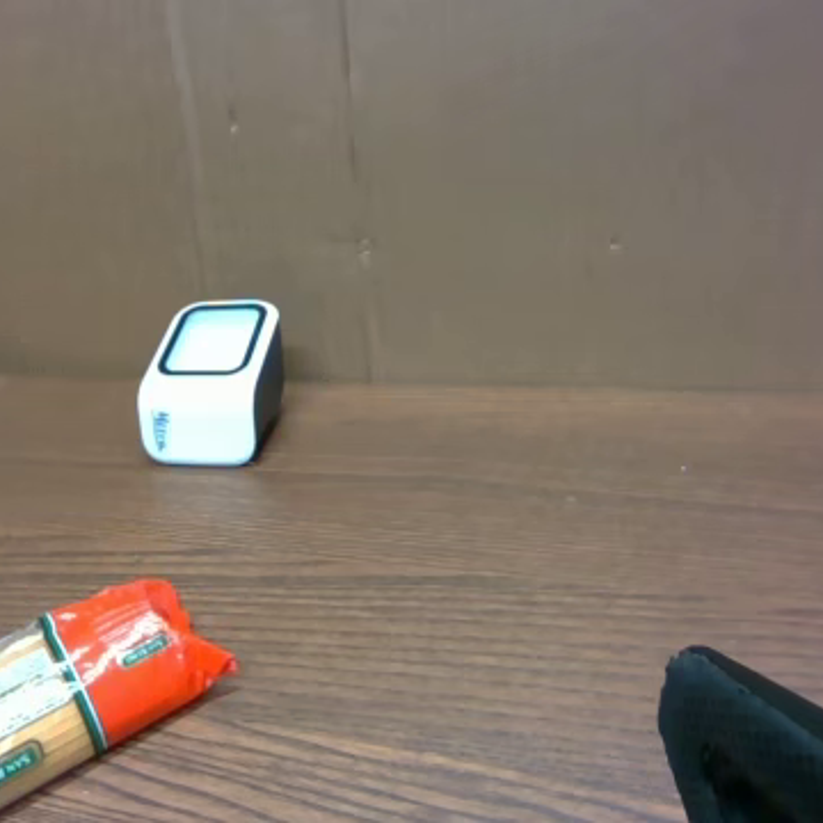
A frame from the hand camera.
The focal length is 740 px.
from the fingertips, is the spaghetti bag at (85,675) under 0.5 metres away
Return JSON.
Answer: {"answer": true}
